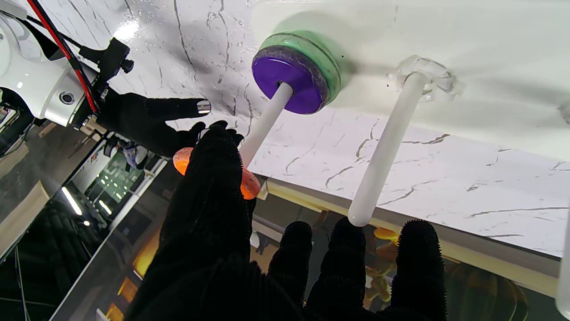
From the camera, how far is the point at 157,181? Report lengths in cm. 131 centimetres
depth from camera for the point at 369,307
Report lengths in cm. 55 centimetres
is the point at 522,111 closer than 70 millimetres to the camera no
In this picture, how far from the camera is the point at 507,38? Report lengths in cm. 10 centimetres
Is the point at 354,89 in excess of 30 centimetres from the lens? no
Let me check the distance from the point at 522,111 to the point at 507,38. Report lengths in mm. 43 millimetres
